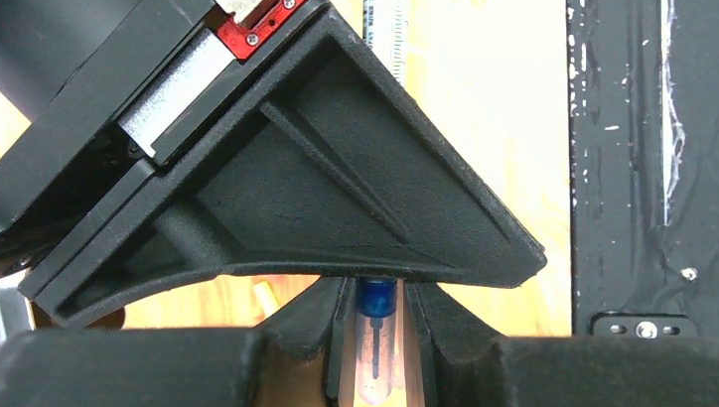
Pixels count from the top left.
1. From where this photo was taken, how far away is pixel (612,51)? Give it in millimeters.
300 millimeters
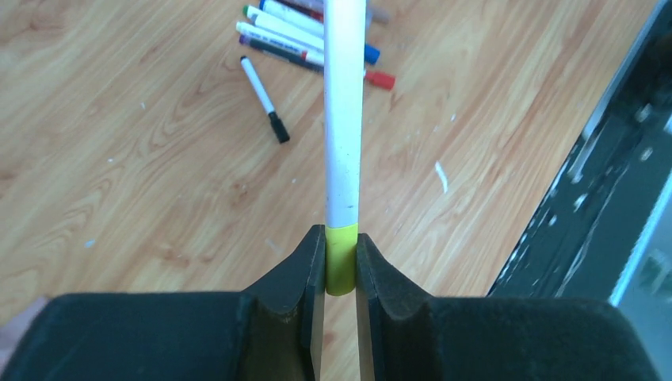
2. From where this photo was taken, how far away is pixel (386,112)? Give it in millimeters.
382 millimeters
